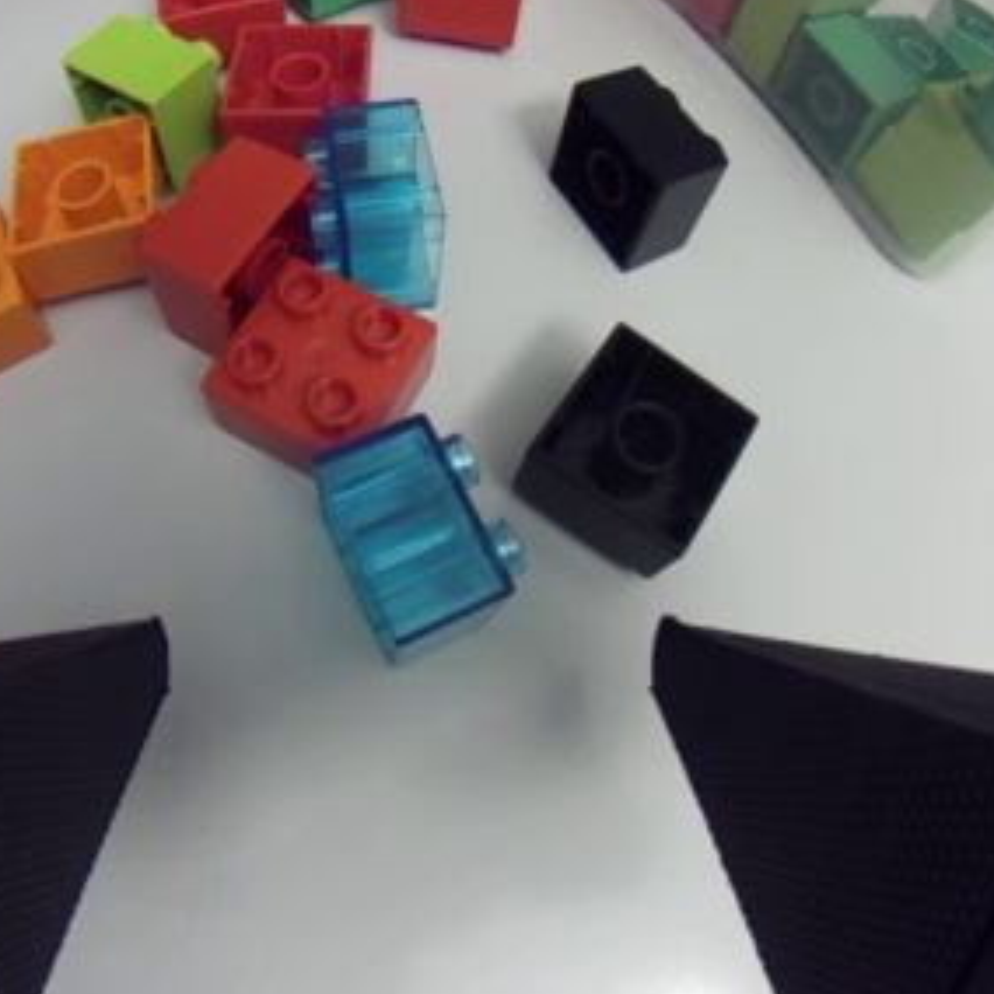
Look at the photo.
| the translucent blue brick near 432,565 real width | 2 centimetres |
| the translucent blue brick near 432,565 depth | 11 centimetres |
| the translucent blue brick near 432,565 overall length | 3 centimetres |
